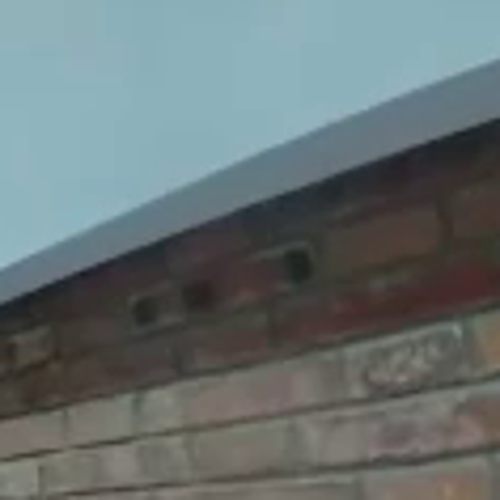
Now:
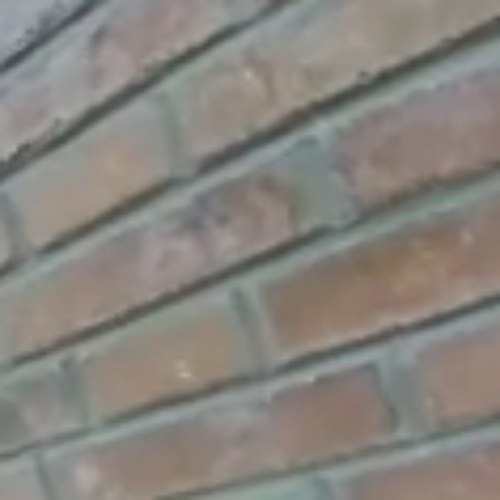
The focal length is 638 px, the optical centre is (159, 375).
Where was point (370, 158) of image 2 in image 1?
out of view
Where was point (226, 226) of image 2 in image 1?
out of view
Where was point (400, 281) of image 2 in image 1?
out of view
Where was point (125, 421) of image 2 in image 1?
out of view
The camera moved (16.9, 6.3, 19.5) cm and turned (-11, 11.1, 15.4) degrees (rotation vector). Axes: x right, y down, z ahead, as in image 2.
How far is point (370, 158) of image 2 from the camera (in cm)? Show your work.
Same point in image 1: out of view, so can't triangulate
Depth by eye ≈ 29.1 cm
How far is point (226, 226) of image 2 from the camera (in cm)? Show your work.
Same point in image 1: out of view, so can't triangulate
Depth by eye ≈ 33.0 cm
